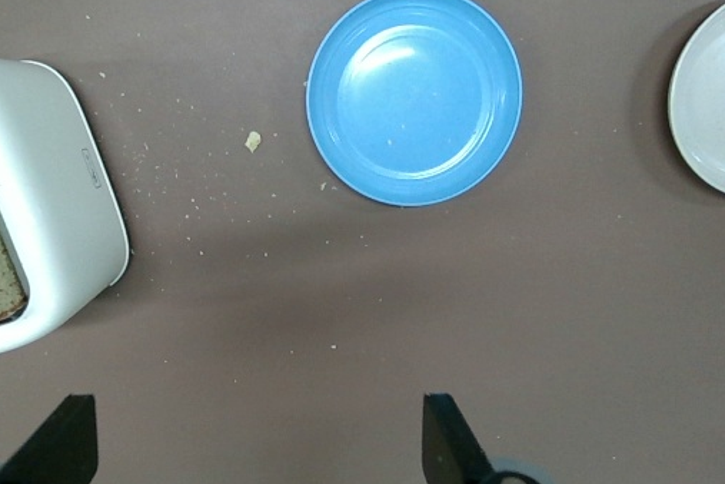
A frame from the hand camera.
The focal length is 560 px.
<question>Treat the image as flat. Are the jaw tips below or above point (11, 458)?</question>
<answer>above</answer>
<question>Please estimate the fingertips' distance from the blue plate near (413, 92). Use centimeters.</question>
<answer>40.8</answer>
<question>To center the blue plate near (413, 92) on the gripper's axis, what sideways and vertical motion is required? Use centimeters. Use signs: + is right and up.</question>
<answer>12.0, 12.8</answer>
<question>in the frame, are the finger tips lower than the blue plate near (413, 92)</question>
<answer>yes</answer>
